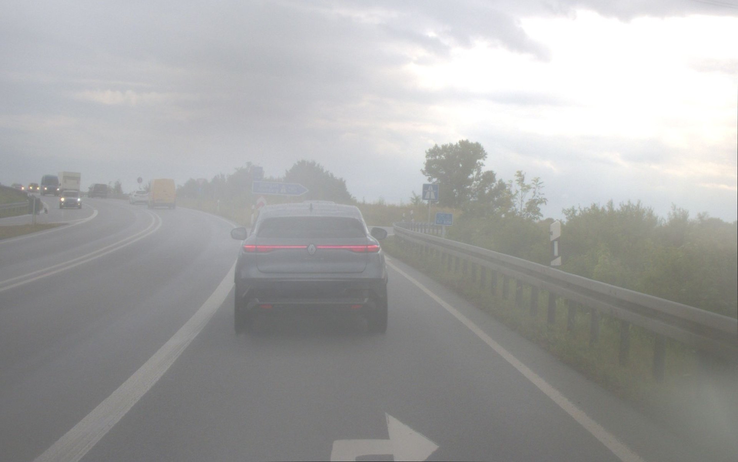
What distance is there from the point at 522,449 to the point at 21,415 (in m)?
3.63

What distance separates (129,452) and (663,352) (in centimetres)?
786

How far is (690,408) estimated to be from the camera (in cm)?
1003

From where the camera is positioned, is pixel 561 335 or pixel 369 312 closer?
pixel 369 312

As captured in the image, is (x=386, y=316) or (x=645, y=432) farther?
(x=386, y=316)

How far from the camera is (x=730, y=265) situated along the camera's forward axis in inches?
646

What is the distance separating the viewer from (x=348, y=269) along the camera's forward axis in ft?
45.6

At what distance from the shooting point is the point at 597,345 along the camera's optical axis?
47.2ft

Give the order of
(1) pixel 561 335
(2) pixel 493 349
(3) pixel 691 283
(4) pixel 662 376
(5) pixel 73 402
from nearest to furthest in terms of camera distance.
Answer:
(5) pixel 73 402
(4) pixel 662 376
(2) pixel 493 349
(1) pixel 561 335
(3) pixel 691 283

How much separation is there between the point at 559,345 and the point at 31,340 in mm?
5705

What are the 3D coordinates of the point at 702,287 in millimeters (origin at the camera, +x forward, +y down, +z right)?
(15930, 734, 4067)

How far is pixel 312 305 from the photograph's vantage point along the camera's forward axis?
45.6 feet

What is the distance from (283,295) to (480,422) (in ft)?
16.1

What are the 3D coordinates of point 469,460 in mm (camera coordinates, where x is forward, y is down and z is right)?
(7751, 1365, 608)

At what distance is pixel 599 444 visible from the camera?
8.34m

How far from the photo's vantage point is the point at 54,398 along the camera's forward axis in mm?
10140

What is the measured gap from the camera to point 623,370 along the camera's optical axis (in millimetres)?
12426

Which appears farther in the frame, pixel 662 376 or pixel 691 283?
pixel 691 283

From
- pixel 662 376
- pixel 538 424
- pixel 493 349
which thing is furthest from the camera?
pixel 493 349

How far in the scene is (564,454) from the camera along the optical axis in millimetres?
7942

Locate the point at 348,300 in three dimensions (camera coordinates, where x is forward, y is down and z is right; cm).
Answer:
(1391, 78, -19)

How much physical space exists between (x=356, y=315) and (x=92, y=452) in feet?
19.8

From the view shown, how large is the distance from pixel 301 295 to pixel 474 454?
6.05 meters
